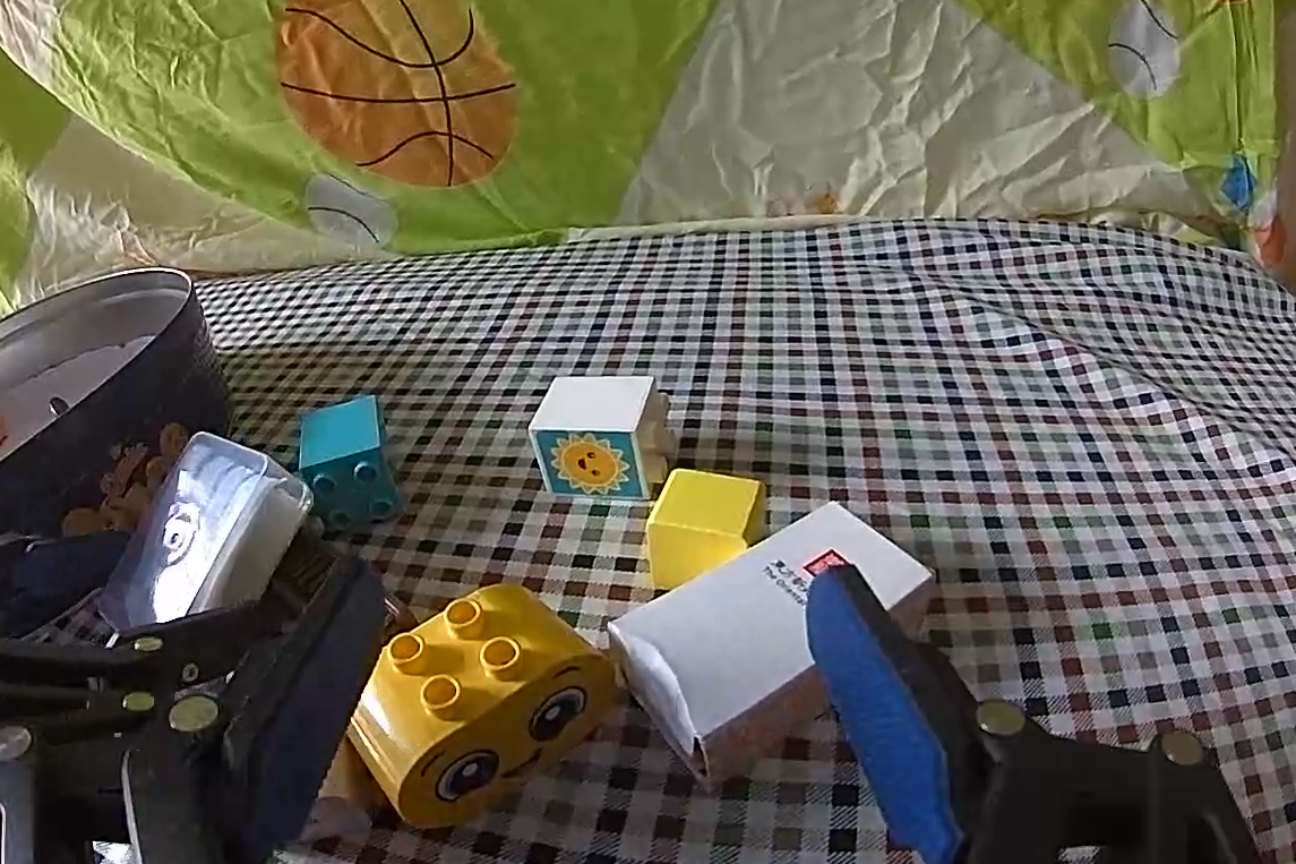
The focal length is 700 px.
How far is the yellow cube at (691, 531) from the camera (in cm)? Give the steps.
True size ≈ 3.3 cm
Endpoints: (645, 531), (762, 531)
Size in the image = 762 - 645 = 117 px
Depth = focal length · true size / size in the image = 700 · 3.3 / 117 = 19.7 cm
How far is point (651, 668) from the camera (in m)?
0.152
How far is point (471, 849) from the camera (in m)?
0.137
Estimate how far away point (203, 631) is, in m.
0.145
